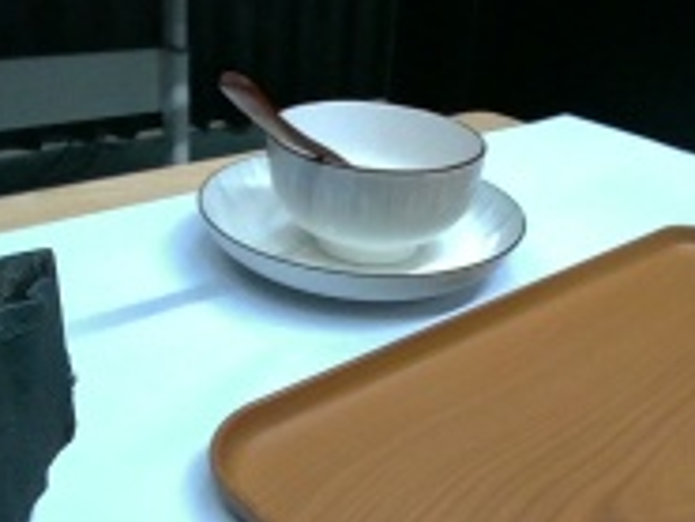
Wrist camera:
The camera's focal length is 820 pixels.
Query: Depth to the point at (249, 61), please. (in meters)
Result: I'd estimate 2.651 m.
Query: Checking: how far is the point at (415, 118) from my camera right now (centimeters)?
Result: I'd estimate 47.3 cm.
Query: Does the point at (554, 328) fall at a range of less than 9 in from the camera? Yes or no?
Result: No
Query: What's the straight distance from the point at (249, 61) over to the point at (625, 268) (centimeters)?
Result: Roughly 232.7 cm.
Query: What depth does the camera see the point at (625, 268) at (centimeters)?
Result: About 46.7 cm from the camera.
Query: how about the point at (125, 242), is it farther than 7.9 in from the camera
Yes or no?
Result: Yes
